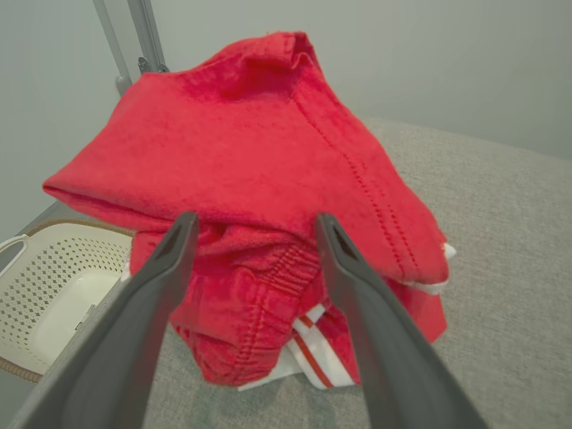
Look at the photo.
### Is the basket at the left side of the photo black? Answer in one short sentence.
No, the basket is a cream or off-white color.

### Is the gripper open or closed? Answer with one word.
Open

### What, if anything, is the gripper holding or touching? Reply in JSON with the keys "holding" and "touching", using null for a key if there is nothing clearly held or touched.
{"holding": null, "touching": null}

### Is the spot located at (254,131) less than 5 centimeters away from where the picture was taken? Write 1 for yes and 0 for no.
0

